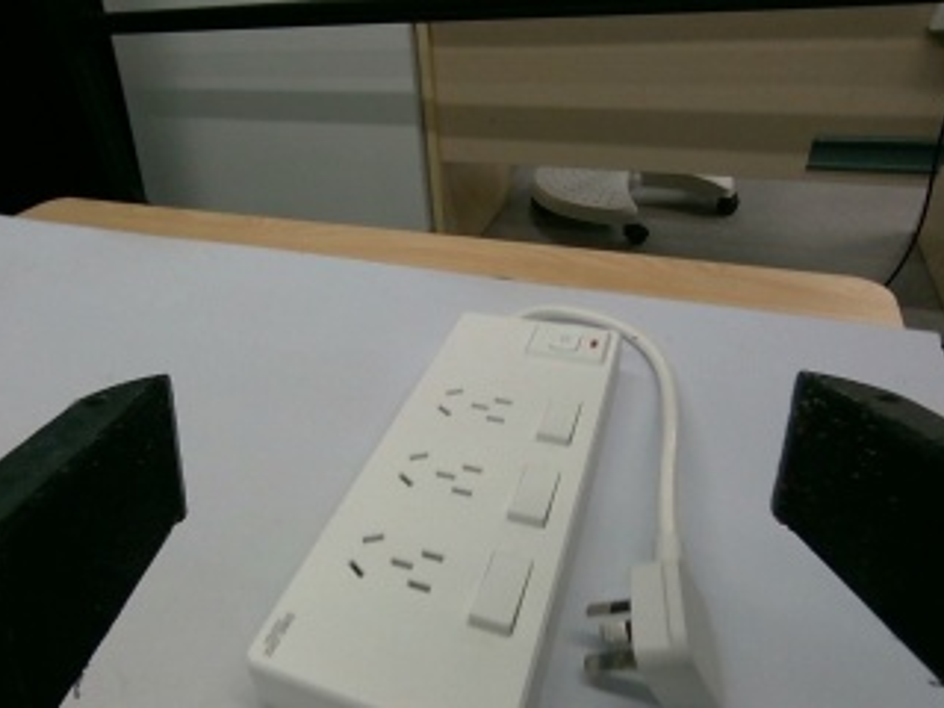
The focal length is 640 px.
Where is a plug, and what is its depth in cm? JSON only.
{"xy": [659, 641], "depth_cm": 18.3}
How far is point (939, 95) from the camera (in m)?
1.177
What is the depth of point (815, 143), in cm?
127.9
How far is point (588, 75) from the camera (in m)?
1.348
